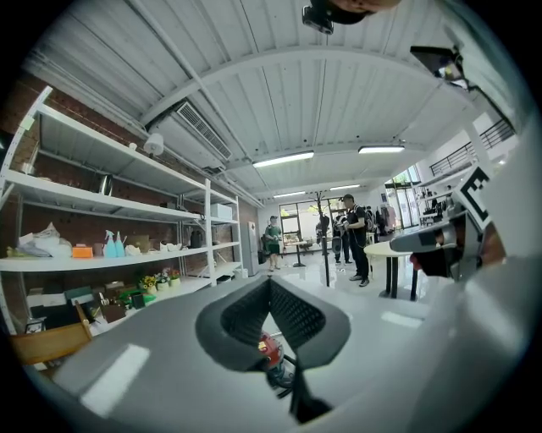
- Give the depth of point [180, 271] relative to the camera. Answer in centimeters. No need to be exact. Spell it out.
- One hundred fifty-five centimetres
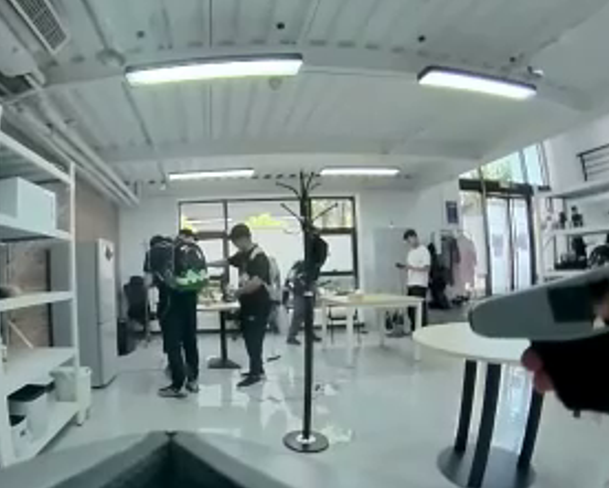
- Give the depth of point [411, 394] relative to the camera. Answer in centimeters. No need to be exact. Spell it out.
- Two hundred eighty-eight centimetres
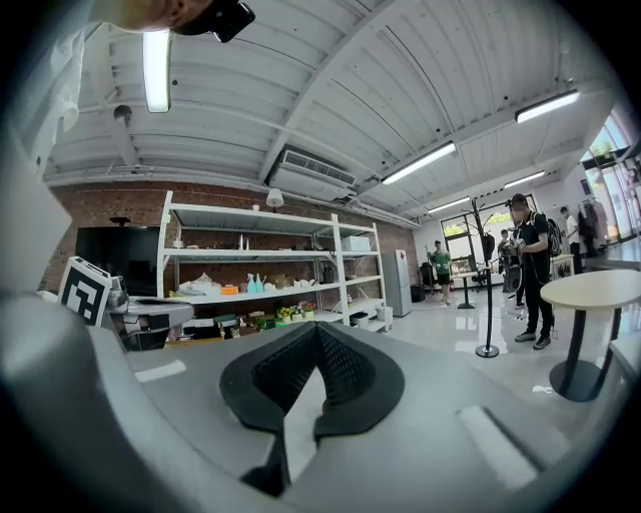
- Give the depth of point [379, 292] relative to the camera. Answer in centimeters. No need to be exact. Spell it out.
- Three hundred thirty-three centimetres
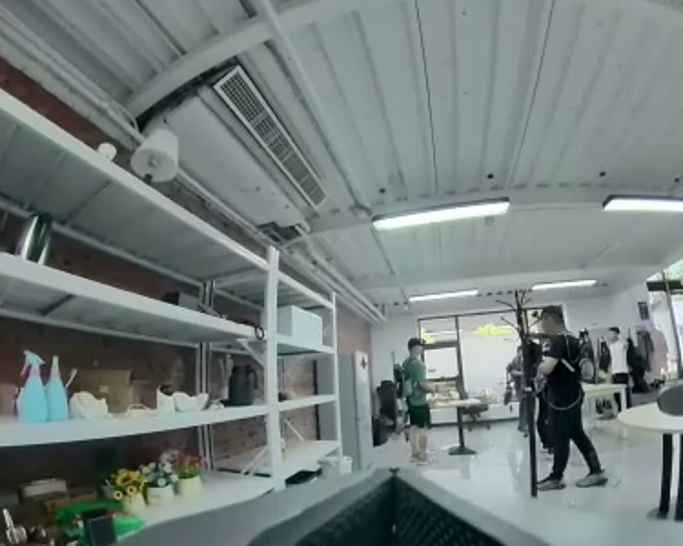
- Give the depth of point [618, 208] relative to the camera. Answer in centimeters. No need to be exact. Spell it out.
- One hundred seventy-seven centimetres
